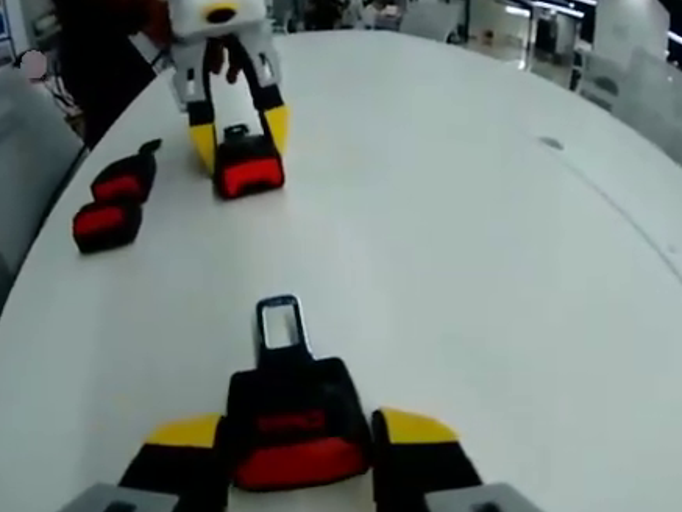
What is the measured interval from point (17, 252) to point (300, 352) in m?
0.311

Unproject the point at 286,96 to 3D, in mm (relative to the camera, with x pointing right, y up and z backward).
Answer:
(-75, 245, -457)

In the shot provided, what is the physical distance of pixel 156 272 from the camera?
186mm

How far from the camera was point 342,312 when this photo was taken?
0.550 ft

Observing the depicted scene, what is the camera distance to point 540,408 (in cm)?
12.7

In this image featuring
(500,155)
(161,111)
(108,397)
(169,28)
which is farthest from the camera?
(161,111)

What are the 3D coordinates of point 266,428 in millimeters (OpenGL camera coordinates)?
(-23, -57, -97)

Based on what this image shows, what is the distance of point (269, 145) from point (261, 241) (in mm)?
85

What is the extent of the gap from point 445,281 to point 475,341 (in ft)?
0.135

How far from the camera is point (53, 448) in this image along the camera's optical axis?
9.4 cm

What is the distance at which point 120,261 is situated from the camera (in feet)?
0.630

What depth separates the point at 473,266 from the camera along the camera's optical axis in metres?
0.195

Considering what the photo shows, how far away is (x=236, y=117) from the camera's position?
0.391m

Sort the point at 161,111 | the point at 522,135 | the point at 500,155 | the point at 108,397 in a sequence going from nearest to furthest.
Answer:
the point at 108,397 < the point at 500,155 < the point at 522,135 < the point at 161,111

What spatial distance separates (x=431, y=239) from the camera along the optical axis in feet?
0.695

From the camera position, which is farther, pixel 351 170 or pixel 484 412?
pixel 351 170

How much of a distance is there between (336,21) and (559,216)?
221.65 inches

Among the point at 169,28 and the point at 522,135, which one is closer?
the point at 169,28

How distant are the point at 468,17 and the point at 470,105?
601.4 cm

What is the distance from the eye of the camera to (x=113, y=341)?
0.146 meters

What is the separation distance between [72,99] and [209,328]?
1.413 metres

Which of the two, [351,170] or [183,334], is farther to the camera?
[351,170]

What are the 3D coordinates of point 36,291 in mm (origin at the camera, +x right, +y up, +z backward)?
(-225, -24, -167)
